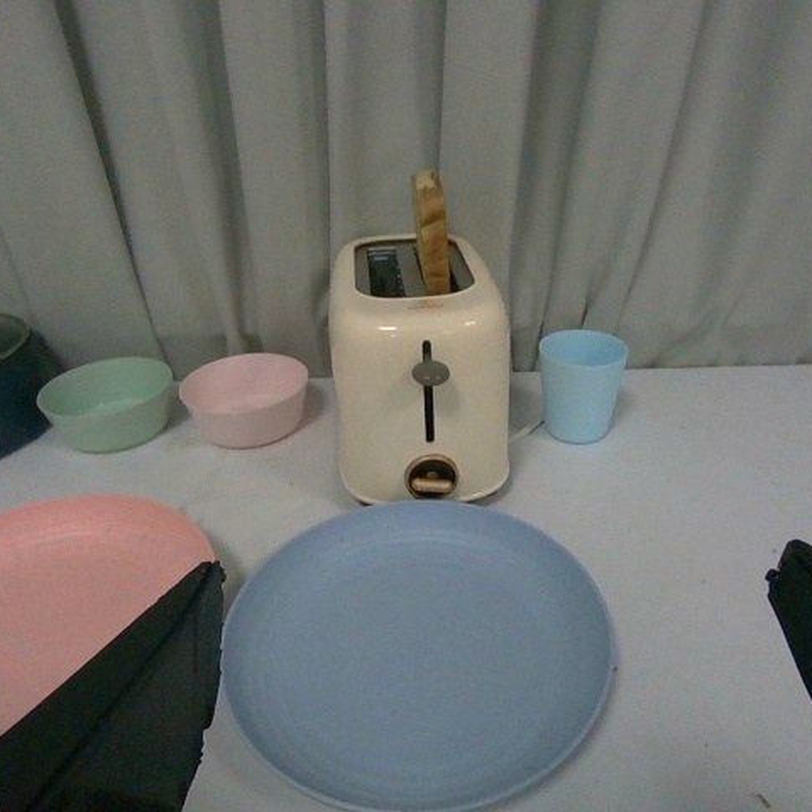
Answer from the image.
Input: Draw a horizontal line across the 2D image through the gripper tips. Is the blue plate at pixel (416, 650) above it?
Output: no
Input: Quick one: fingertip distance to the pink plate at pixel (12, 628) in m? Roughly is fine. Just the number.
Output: 0.44
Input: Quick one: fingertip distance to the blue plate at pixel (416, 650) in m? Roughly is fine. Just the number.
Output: 0.33
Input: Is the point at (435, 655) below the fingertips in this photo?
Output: yes
